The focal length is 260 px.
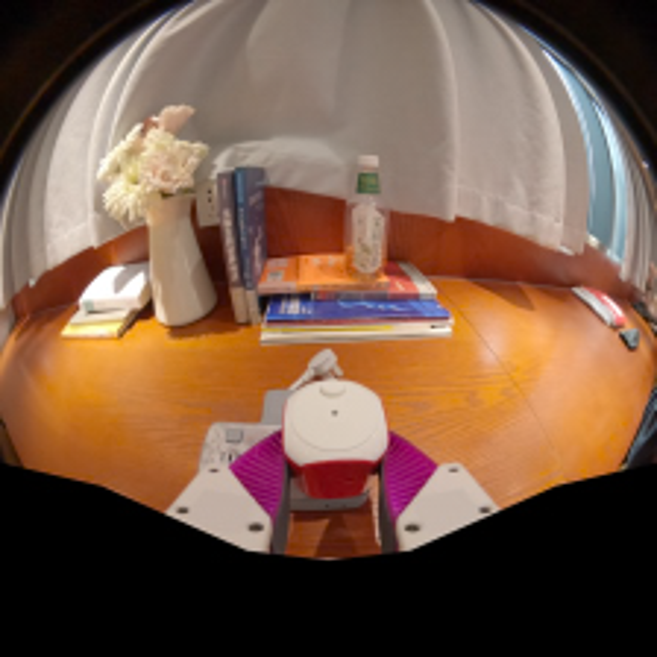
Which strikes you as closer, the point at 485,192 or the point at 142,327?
the point at 142,327

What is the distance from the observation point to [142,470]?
0.178 m

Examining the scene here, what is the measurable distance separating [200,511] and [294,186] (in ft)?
1.609

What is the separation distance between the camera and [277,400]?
0.234 metres

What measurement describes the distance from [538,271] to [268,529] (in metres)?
0.864

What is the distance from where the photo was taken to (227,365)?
32.1 centimetres

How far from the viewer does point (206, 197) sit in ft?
1.288

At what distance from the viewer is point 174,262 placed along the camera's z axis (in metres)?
0.352

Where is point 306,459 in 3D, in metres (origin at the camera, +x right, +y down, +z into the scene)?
(-0.010, 0.056, 0.100)

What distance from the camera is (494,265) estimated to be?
55.6cm

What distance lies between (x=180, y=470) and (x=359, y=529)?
6.91 inches

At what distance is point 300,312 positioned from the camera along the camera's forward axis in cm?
38.2

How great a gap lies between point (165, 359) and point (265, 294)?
0.626 ft

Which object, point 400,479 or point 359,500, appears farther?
point 359,500

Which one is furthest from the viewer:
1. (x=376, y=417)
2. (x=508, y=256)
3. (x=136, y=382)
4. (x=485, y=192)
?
(x=508, y=256)

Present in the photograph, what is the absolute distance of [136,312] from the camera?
1.377 feet

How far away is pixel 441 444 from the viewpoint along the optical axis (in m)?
0.223

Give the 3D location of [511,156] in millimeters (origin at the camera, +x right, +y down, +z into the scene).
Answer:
(386, -361, 332)

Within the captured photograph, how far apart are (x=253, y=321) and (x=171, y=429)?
0.215 metres

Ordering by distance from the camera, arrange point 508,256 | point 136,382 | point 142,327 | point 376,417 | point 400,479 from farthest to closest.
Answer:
point 508,256
point 142,327
point 136,382
point 376,417
point 400,479

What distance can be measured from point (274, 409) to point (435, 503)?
0.180 meters

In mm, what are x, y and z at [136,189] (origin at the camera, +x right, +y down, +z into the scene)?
(-250, -179, 219)

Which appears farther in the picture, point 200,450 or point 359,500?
point 200,450
